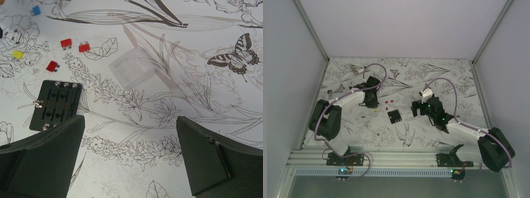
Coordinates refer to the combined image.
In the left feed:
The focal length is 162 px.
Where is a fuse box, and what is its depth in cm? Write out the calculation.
Pixel: (57, 105)
Edges: (34, 102), (76, 111)
Size in the image = sqrt((76 - 34)^2 + (111 - 102)^2) = 43 px
Physical size ≈ 6.9 cm
Distance from the camera = focal length * physical size / size in the image = 162 * 6.9 / 43 = 26.0 cm
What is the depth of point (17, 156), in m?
0.062
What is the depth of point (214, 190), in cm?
8.3
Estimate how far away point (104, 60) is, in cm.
28.2
